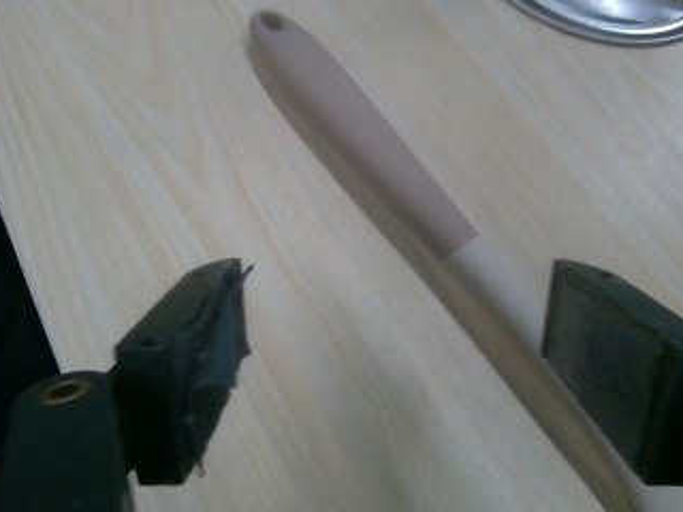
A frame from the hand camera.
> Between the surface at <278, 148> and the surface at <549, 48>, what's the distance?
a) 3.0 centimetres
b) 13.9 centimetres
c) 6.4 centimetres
b
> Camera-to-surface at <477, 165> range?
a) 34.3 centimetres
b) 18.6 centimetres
b
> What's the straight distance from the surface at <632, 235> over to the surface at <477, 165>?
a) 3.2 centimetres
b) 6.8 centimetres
b
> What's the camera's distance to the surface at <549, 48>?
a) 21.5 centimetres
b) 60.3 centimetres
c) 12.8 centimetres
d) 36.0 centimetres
a
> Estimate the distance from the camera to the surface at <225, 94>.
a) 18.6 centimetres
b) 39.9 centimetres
a
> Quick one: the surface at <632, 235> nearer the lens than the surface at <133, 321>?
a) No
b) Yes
a
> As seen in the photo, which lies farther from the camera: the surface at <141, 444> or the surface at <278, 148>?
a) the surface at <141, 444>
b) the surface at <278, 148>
b
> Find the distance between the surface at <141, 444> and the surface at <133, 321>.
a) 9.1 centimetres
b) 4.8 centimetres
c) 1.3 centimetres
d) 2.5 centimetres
a
